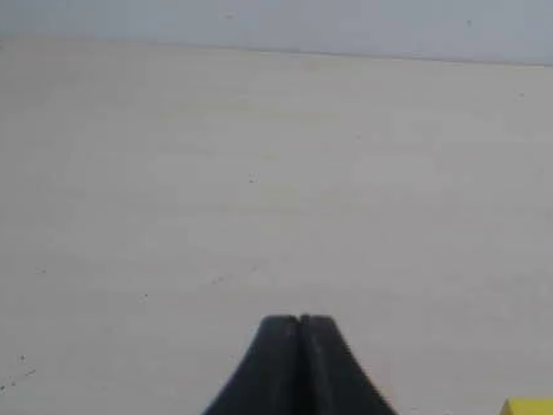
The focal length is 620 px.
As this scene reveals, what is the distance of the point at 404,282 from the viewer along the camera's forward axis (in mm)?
379

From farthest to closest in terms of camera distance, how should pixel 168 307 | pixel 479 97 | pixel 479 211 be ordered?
1. pixel 479 97
2. pixel 479 211
3. pixel 168 307

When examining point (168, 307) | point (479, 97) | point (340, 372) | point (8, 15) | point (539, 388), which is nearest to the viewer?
point (340, 372)

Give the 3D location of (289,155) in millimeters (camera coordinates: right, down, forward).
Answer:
(10, -41, 490)

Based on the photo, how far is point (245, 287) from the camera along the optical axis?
14.60 inches

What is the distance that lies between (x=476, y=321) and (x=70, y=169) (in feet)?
0.98

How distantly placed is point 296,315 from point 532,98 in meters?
0.37

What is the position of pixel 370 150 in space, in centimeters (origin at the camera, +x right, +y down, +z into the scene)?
(7.6, -4.6, 50.1)

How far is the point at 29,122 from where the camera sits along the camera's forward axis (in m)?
0.52

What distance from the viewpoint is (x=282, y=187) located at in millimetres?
455

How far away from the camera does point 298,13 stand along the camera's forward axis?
632mm

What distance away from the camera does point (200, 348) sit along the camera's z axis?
0.33 m

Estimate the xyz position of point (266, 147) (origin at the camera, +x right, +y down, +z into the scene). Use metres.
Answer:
(-0.008, -0.048, 0.498)

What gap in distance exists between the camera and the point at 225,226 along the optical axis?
41.7 centimetres

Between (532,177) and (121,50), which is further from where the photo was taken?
(121,50)

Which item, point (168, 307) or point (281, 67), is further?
point (281, 67)

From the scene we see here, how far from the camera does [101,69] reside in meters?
0.60

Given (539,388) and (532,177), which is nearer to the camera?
(539,388)

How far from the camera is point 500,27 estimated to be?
636mm

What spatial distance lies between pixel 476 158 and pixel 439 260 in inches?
5.40

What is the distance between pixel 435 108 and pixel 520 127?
0.07 meters

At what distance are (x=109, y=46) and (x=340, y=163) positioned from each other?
30.1 centimetres
